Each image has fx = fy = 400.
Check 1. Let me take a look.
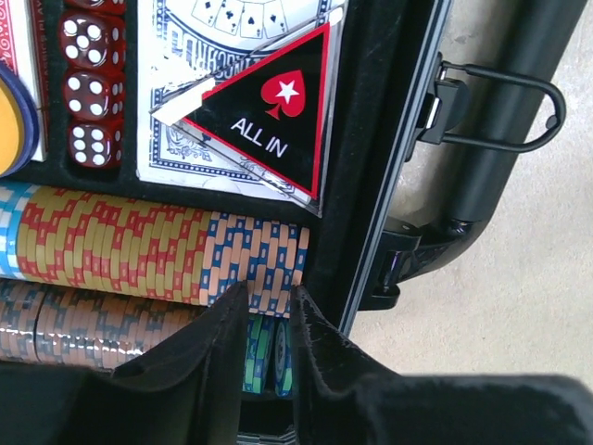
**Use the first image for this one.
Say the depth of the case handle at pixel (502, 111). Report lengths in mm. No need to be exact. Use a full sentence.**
From the lens, the case handle at pixel (502, 111) is about 146mm away.

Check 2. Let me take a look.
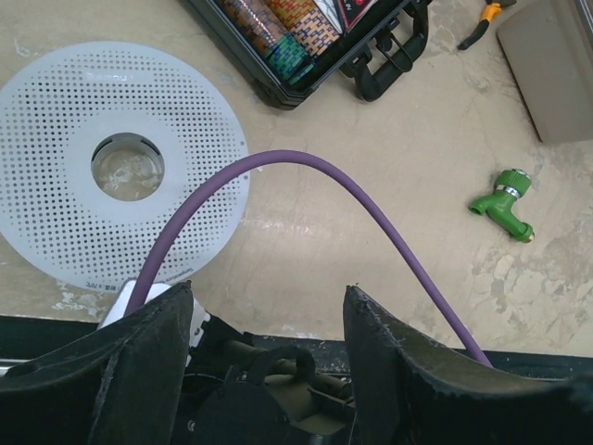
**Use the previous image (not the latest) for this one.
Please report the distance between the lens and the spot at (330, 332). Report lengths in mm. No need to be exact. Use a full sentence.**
The spot at (330, 332) lies at roughly 97mm from the camera.

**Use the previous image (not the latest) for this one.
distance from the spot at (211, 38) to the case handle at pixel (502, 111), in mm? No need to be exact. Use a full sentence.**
Measured in 3D, the distance from the spot at (211, 38) to the case handle at pixel (502, 111) is 106mm.

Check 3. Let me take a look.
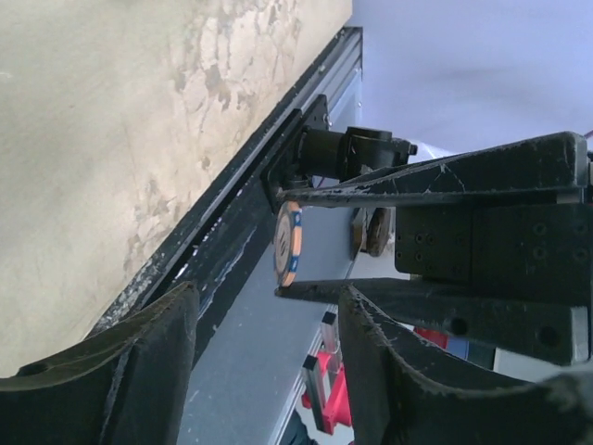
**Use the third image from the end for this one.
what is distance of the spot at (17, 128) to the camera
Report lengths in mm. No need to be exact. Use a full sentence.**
Seen from the camera, the spot at (17, 128) lies at a depth of 135mm.

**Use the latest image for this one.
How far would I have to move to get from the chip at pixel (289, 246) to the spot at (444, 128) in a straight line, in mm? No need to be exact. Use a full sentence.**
Taking depth into account, the chip at pixel (289, 246) and the spot at (444, 128) are 686mm apart.

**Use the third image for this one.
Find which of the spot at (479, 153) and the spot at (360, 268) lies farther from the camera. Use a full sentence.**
Of the spot at (479, 153) and the spot at (360, 268), the camera is farther from the spot at (360, 268).

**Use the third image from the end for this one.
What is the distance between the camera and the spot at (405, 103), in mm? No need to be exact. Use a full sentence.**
The z-distance from the camera to the spot at (405, 103) is 116mm.

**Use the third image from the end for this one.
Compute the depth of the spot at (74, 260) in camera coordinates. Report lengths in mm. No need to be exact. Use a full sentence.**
The distance from the camera to the spot at (74, 260) is 143mm.

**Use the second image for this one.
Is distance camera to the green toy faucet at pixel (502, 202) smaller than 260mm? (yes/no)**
no

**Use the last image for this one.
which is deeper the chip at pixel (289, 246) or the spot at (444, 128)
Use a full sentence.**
Comparing the chip at pixel (289, 246) with the spot at (444, 128), the object at greater depth is the spot at (444, 128).

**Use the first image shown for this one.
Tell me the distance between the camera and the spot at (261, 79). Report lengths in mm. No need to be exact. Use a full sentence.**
The camera depth at the spot at (261, 79) is 129mm.

